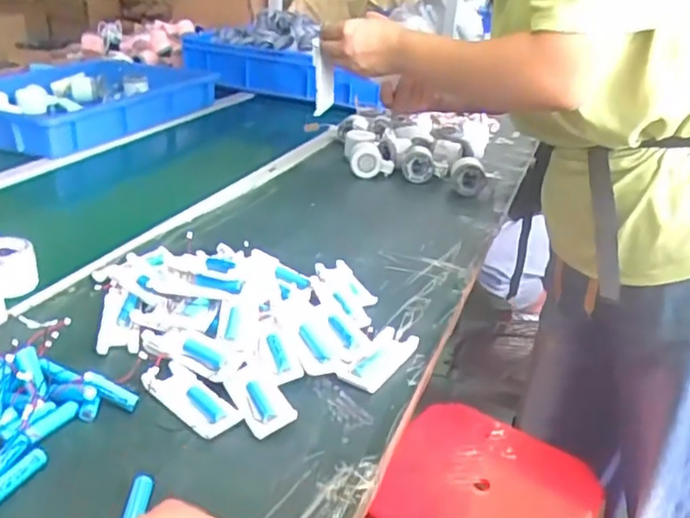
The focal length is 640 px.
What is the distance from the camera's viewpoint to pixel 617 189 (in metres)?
0.75

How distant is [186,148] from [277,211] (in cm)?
61.0

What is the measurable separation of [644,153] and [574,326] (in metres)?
0.28

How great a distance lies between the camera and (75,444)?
1.710 feet

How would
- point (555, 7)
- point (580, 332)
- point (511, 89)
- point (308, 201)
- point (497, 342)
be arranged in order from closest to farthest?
1. point (555, 7)
2. point (511, 89)
3. point (580, 332)
4. point (308, 201)
5. point (497, 342)

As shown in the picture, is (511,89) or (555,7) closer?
(555,7)

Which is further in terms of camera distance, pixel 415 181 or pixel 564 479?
pixel 415 181

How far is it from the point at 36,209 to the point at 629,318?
966 millimetres

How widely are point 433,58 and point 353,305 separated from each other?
1.021 feet

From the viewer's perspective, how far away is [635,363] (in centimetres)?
81.9

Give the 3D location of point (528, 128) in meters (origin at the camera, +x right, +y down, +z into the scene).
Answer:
(0.233, -0.165, 0.812)

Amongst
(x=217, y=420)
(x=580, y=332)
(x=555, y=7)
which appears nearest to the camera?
(x=217, y=420)

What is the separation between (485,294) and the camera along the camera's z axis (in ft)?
5.52

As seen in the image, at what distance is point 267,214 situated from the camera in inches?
38.76

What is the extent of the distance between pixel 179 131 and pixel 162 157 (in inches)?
3.74

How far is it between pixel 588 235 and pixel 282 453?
487 mm

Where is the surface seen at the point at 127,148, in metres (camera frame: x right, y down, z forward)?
(-0.424, -0.215, 1.247)

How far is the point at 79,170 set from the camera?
1.13m

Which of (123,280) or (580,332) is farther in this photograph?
(580,332)

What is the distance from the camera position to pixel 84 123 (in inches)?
46.36

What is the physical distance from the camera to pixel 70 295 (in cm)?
70.1

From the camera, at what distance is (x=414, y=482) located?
0.87 meters

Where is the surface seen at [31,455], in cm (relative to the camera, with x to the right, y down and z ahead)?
(-24.1, 15.1, 49.3)
